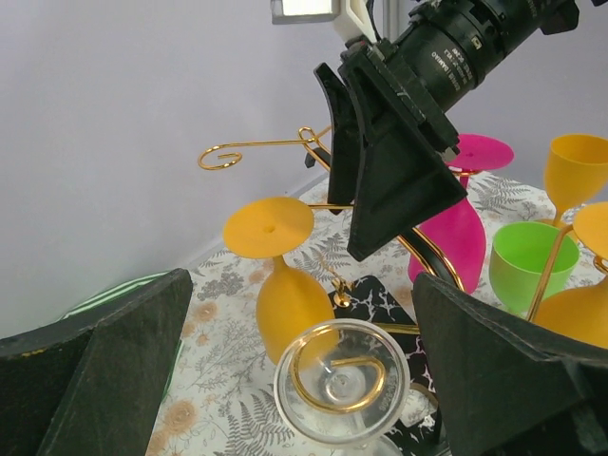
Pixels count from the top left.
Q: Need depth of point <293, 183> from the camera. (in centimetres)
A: approx. 84.2 cm
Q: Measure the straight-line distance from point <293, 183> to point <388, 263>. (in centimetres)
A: approx. 31.5 cm
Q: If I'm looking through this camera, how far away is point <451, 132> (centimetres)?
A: approx. 22.5 cm
